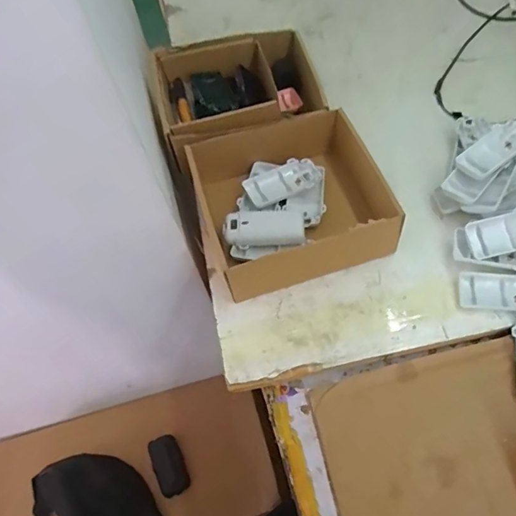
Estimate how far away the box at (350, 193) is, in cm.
53.7
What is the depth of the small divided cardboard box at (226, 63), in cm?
62.7
